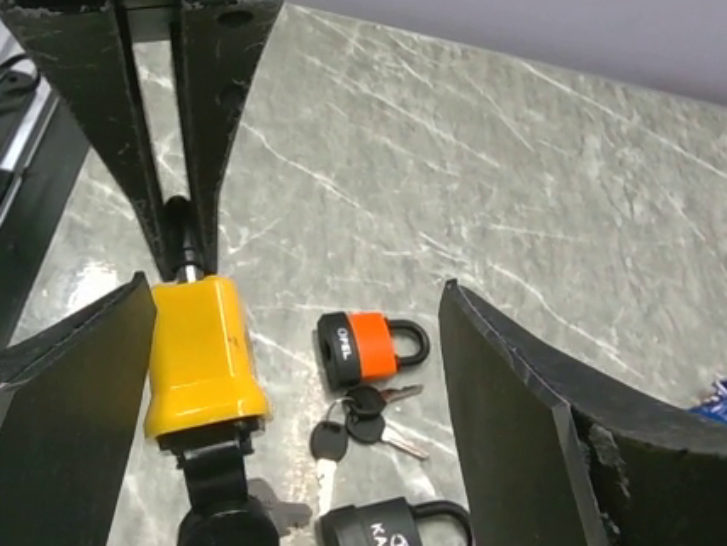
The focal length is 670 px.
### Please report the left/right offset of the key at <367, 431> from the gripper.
Right: 35 millimeters

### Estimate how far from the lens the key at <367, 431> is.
410 millimeters

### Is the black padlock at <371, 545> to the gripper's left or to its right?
Right

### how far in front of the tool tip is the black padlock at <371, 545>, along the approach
13 millimeters

